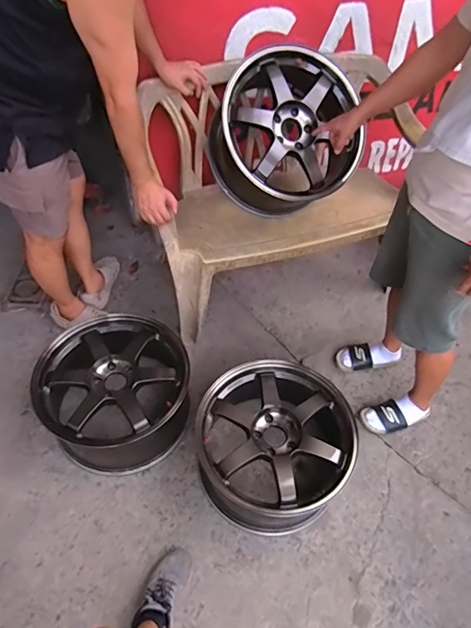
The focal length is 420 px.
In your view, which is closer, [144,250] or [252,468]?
[252,468]

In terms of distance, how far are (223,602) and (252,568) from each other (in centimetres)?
12.0

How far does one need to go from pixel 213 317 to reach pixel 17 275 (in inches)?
35.13

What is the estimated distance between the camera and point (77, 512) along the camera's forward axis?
1.34 metres

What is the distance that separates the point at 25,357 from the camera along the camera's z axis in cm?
172.8

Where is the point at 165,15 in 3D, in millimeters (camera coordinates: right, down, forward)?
(-233, -991, 1446)

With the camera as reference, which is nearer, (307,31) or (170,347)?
(170,347)

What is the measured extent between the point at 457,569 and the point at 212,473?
2.697 ft

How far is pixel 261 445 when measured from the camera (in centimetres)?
126.0

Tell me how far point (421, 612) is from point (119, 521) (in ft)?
3.09

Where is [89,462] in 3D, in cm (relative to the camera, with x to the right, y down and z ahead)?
(-48.3, 49.5, 139.4)

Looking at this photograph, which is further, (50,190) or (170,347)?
(170,347)

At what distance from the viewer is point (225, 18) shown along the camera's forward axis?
1.54 metres

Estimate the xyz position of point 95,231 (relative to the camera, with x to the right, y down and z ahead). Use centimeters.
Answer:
(-71.8, -42.1, 219.5)

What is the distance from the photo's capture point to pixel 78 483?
1.39 meters

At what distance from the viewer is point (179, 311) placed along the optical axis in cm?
170.6

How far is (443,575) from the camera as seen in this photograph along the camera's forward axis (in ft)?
4.14

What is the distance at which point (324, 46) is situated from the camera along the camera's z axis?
1715 millimetres

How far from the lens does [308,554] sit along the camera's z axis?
4.204ft

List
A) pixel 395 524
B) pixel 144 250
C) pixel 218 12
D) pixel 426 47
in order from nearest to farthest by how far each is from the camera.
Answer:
pixel 426 47 < pixel 395 524 < pixel 218 12 < pixel 144 250

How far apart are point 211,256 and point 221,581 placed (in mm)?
1035

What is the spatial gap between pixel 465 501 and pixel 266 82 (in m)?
1.57

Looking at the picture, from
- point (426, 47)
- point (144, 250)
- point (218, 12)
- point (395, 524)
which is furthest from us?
point (144, 250)
